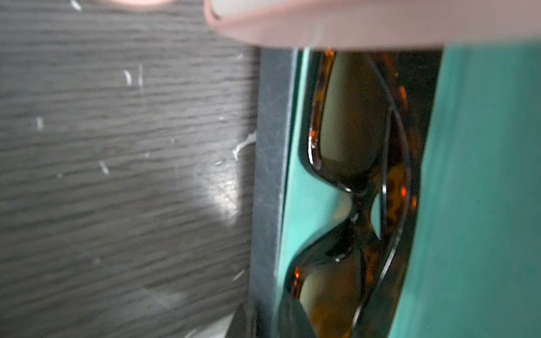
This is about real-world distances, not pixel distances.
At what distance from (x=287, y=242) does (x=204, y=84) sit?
0.167 ft

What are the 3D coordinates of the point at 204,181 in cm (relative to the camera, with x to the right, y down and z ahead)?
(-1.9, 0.3, 8.3)

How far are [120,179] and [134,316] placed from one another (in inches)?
1.53

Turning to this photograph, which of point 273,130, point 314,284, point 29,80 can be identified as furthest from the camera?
point 314,284

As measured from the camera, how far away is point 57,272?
0.072 metres

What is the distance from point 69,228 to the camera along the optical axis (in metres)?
0.070

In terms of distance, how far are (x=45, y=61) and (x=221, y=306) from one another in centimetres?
7.9

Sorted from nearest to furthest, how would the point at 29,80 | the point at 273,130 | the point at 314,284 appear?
the point at 29,80 < the point at 273,130 < the point at 314,284

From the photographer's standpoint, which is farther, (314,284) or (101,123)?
(314,284)

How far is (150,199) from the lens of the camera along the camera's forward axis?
0.077 m

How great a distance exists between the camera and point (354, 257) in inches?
4.20

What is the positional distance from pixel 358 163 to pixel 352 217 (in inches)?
0.73

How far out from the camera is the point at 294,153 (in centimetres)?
8.4

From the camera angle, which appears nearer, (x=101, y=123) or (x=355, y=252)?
(x=101, y=123)

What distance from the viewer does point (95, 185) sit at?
0.230 feet

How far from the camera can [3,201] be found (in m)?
0.063

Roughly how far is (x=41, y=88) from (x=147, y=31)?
25mm

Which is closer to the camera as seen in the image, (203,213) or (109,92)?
(109,92)

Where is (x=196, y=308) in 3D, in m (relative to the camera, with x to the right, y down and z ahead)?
(-0.023, 0.040, 0.094)

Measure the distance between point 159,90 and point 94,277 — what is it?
48mm

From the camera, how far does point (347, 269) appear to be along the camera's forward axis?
0.106 m

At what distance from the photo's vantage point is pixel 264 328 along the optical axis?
0.304 feet

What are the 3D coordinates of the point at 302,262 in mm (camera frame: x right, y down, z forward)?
(10, 28, 97)
